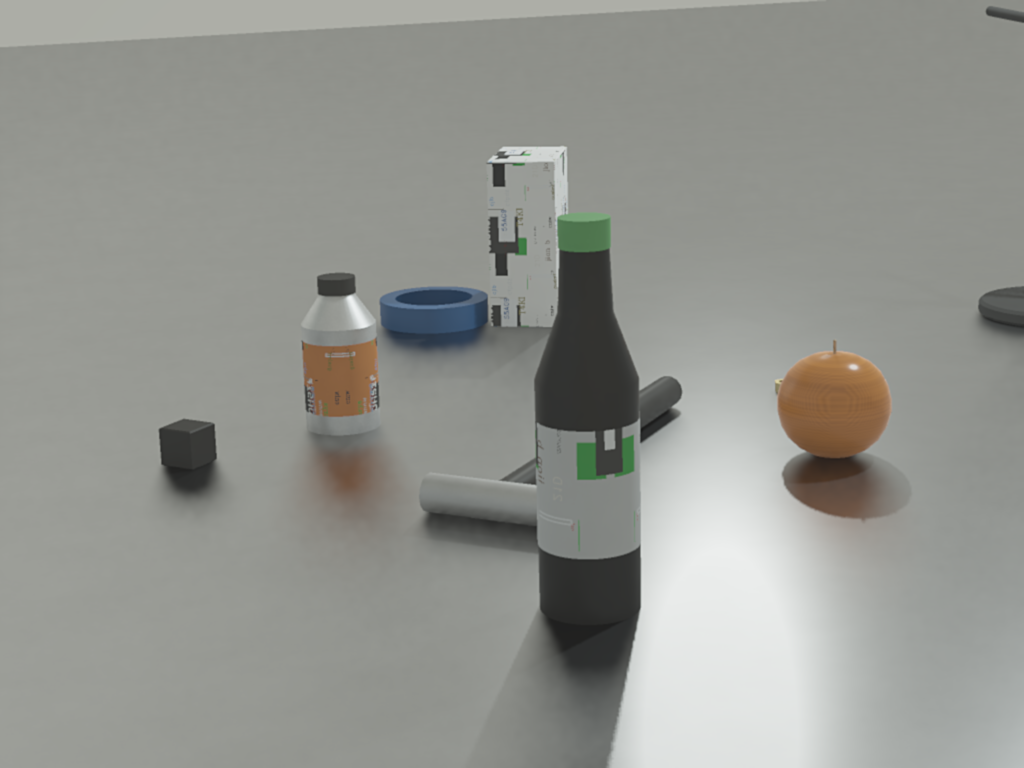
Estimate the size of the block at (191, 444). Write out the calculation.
Real size ≈ 4.0 cm
Endpoints: (160, 444), (215, 444)
Apparent size = 215 - 160 = 55 px
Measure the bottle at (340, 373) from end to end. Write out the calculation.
Real size ≈ 12.6 cm
Endpoints: (336, 273), (343, 434)
Apparent size = √((343 - 336)² + (434 - 273)²) = 161 px
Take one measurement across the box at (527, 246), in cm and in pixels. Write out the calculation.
Real size ≈ 17.5 cm
Endpoints: (527, 147), (527, 326)
Apparent size = 326 - 147 = 179 px
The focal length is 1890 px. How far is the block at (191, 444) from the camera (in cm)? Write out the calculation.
Depth = focal length × real size / apparent size = 1890 × 4.0 / 55 = 137.5 cm
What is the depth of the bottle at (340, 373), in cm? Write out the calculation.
Depth = focal length × real size / apparent size = 1890 × 12.6 / 161 = 147.9 cm
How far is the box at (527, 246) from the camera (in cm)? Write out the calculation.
Depth = focal length × real size / apparent size = 1890 × 17.5 / 179 = 184.8 cm
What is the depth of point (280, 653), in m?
1.056
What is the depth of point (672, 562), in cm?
118.1
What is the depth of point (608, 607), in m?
1.083
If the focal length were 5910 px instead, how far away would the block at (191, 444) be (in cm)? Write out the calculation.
Depth = focal length × real size / apparent size = 5910 × 4.0 / 55 = 429.8 cm
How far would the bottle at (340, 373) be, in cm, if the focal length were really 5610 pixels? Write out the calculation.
Depth = focal length × real size / apparent size = 5610 × 12.6 / 161 = 439.0 cm
